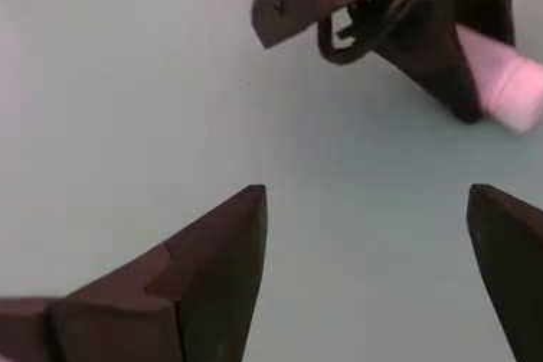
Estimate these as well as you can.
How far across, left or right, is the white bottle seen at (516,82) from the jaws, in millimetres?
79 millimetres right
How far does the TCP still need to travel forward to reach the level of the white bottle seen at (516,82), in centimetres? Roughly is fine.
11 centimetres
